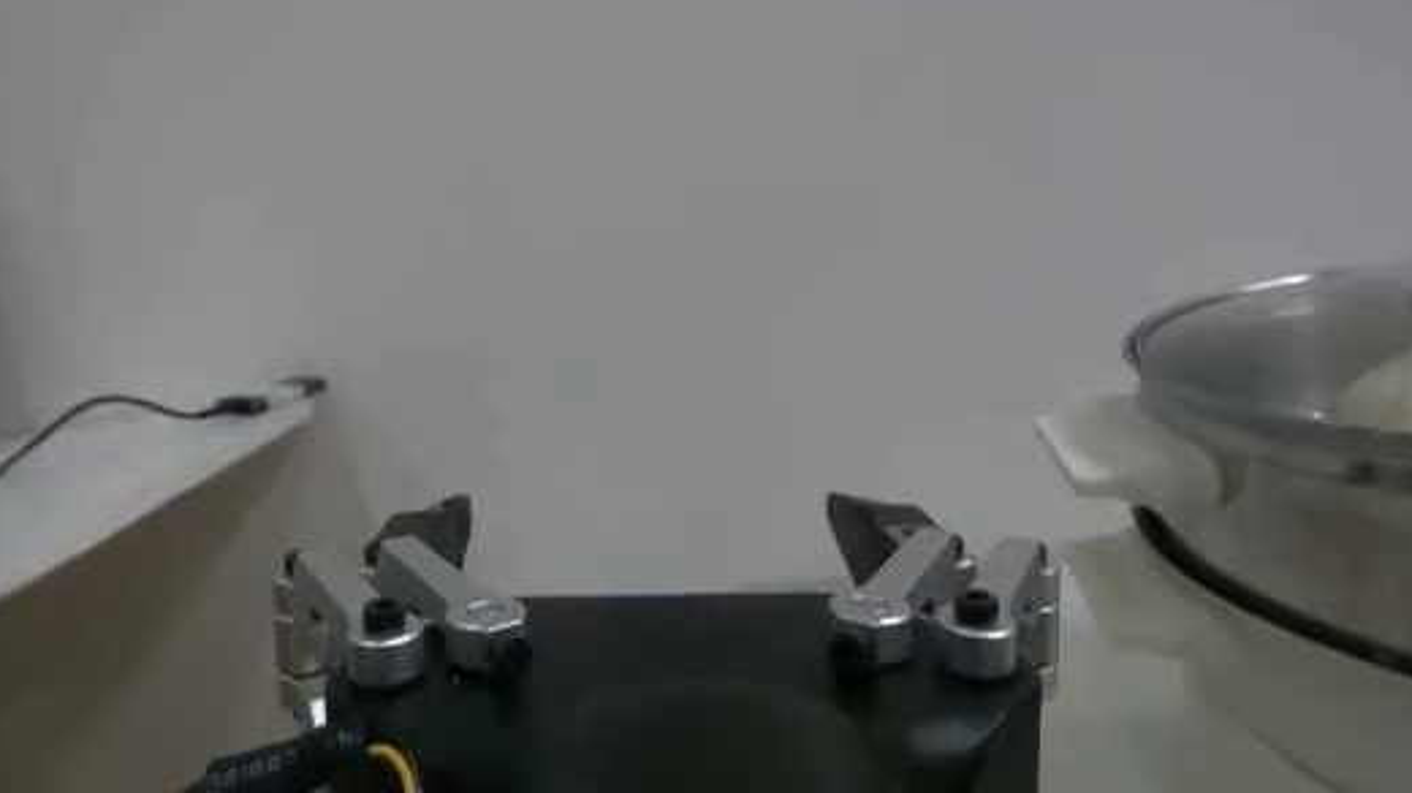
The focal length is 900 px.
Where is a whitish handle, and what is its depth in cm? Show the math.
Location: (1120, 454)
Edges: (1039, 432), (1217, 469)
Size in the image = √((1217 - 1039)² + (469 - 432)²) = 182 px
Actual size ≈ 6.5 cm
Distance = focal length · actual size / size in the image = 900 · 6.5 / 182 = 32.1 cm
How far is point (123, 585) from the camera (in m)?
0.79
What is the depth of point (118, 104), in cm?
72.9
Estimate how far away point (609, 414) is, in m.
0.71
